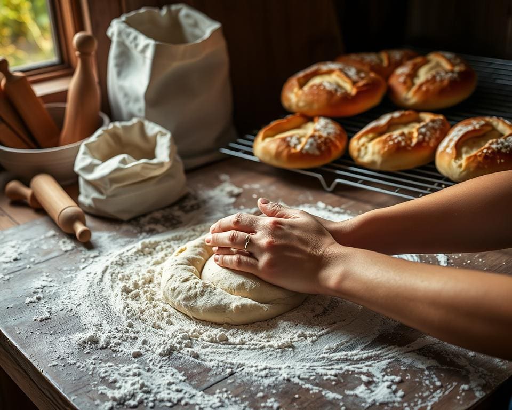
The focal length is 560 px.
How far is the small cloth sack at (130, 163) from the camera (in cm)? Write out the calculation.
Edge pixels: (73, 169), (184, 169)
Physical span: about 25.5 cm
Span in the image = 184 - 73 = 111 px
Depth = focal length * physical span / span in the image = 560 * 25.5 / 111 = 128.6 cm
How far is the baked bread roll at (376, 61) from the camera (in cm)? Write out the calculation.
Edge pixels: (337, 62), (416, 53)
Physical span: about 24.5 cm
Span in the image = sqrt((416 - 337)^2 + (62 - 53)^2) = 80 px
Depth = focal length * physical span / span in the image = 560 * 24.5 / 80 = 171.5 cm
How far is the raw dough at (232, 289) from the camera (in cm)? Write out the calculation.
Edge pixels: (173, 253), (281, 314)
Physical span: about 20.8 cm
Span in the image = sqrt((281 - 173)^2 + (314 - 253)^2) = 124 px
Depth = focal length * physical span / span in the image = 560 * 20.8 / 124 = 93.9 cm
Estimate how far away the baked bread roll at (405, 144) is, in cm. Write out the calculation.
Edge pixels: (349, 141), (441, 140)
Physical span: about 22.2 cm
Span in the image = sqrt((441 - 349)^2 + (141 - 140)^2) = 92 px
Depth = focal length * physical span / span in the image = 560 * 22.2 / 92 = 135.1 cm
